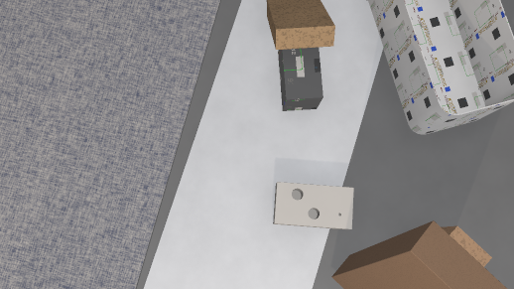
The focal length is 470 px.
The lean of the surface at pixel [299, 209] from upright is 90 deg.
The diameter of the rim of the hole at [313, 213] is 2 centimetres.
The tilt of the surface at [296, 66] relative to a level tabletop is 0 deg.
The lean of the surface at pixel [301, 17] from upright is 46 deg.
